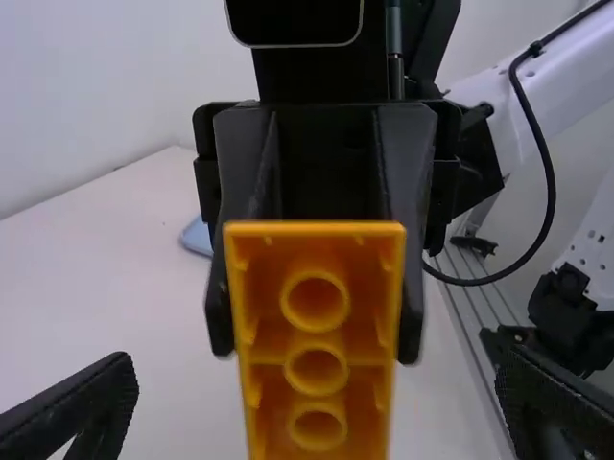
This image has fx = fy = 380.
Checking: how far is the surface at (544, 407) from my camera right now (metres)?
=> 0.077 m
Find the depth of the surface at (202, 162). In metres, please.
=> 0.146 m
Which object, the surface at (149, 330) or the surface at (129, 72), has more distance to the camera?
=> the surface at (129, 72)
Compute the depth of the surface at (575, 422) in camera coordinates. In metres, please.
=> 0.068 m
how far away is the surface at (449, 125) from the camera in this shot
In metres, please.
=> 0.143 m
